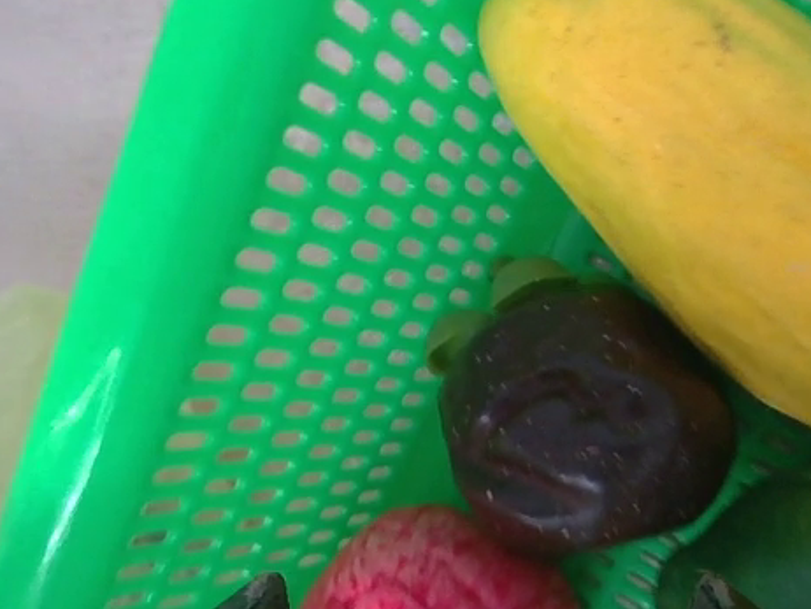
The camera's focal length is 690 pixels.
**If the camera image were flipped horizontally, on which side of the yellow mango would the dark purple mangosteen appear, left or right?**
Right.

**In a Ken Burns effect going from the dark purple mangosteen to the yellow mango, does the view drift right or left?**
Right.

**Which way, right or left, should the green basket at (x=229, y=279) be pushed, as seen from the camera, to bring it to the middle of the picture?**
Right.

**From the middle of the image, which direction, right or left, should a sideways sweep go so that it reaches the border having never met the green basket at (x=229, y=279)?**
Right.

